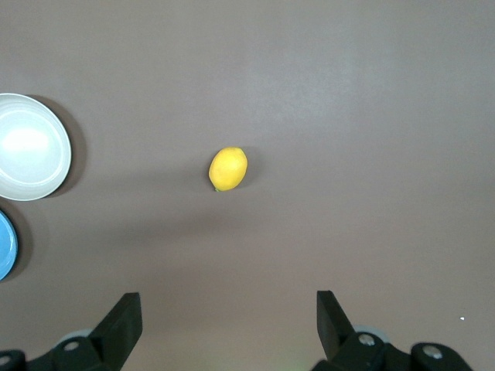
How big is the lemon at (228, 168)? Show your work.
True size ≈ 7.6 cm
Edges: (228, 147), (228, 189)
Size in pixels = 189 - 147 = 42 px
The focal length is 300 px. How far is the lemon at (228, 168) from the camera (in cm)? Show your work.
Distance = focal length · true size / size in pixels = 300 · 7.6 / 42 = 54.3 cm
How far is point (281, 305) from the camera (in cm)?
63.6
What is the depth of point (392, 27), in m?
0.53
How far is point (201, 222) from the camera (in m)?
0.60
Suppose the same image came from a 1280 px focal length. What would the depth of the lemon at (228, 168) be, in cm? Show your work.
Distance = focal length · true size / size in pixels = 1280 · 7.6 / 42 = 231.6 cm
